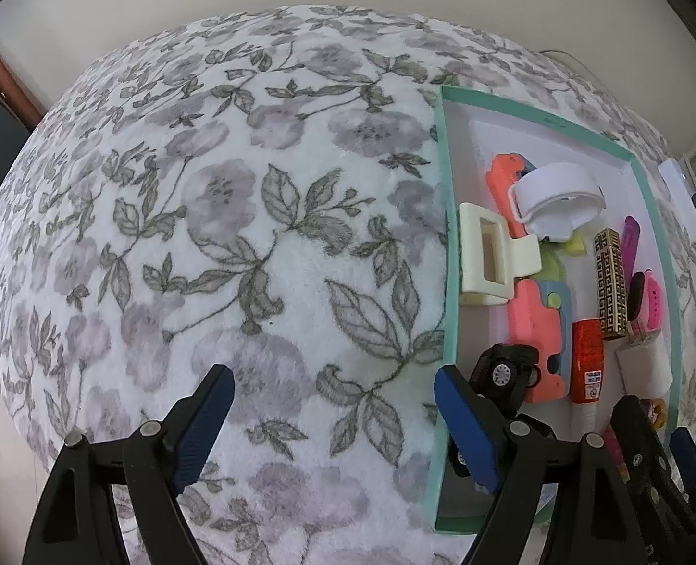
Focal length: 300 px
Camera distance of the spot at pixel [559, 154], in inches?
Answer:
7.8 in
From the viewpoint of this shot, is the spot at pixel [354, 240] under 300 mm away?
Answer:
yes
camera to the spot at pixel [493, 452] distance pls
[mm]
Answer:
61 mm
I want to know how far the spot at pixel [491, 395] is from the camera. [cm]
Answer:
11.7 cm
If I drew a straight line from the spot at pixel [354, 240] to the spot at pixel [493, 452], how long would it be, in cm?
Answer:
14.3 cm
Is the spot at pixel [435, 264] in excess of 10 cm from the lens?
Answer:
yes
